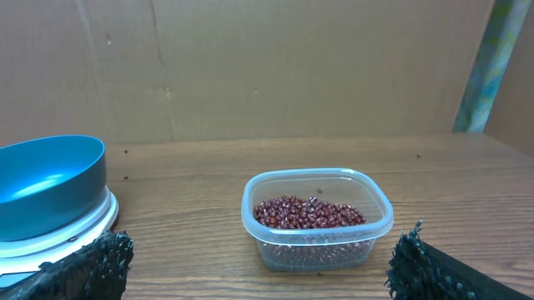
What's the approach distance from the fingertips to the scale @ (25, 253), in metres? 0.142
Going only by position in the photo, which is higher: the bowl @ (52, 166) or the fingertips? the bowl @ (52, 166)
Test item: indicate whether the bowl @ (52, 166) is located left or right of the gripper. left
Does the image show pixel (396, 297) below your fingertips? yes
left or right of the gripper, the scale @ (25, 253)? left
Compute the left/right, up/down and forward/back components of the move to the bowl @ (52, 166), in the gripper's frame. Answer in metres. left by 0.312; down by 0.115; forward by 0.273
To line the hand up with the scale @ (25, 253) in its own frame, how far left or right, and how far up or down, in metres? left by 0.258; down by 0.152
